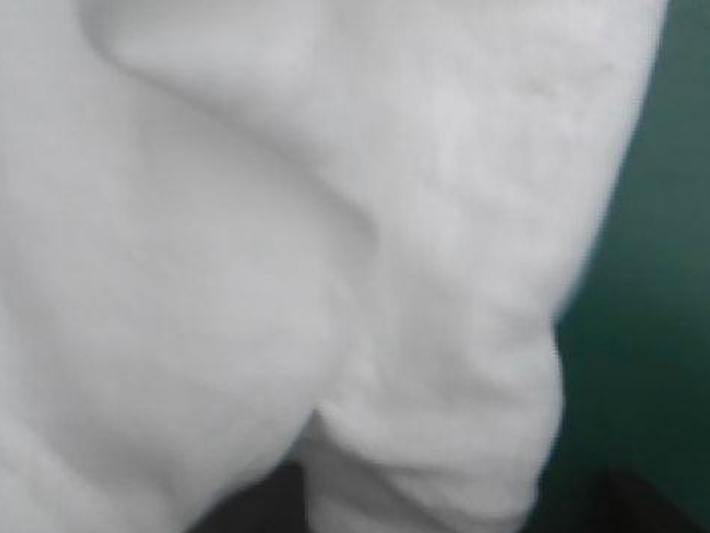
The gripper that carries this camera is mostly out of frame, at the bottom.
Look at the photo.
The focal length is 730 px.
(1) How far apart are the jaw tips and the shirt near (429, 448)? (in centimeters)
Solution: 1.6
